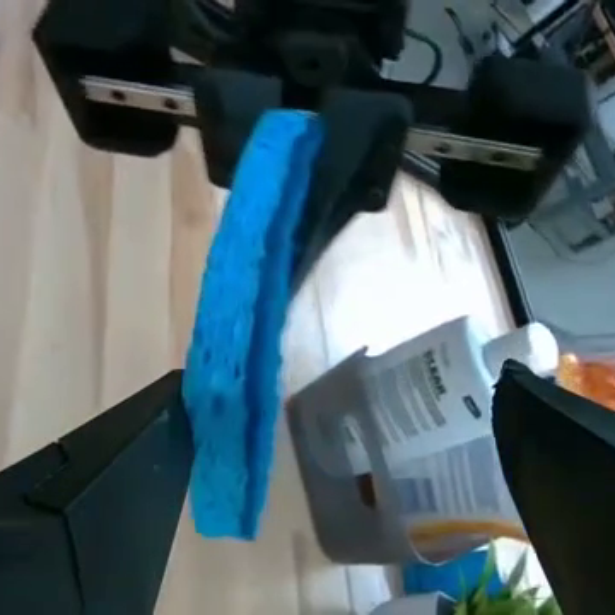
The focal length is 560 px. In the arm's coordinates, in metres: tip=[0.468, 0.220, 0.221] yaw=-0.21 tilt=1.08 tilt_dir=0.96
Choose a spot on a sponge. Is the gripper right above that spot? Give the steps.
Sponge: at (241, 325)
Spot straight below the gripper: (40, 561)
Error right in the image ≈ -0.025 m, ignoring height (the point only appears right of the landing spot because of the viewpoint)
Error up in the image ≈ 0.010 m
Image right, in the arm's axes = (cos(yaw), sin(yaw)) = (cos(-0.21), sin(-0.21)) = (0.978, -0.208)
Image up, in the arm's axes = (-sin(yaw), cos(yaw)) = (0.208, 0.978)
Move = error right * image right + error up * image up = -0.025 * (0.978, -0.208) + 0.010 * (0.208, 0.978) = (-0.022, 0.015) m
New position = tip + move = (0.468, 0.220) + (-0.022, 0.015) = (0.446, 0.235) m
Distance to move = sqrt((-0.022)^2 + 0.015^2) = 0.027 m
Lined up (within 0.02 m)? 0.027 >= 0.02, so no
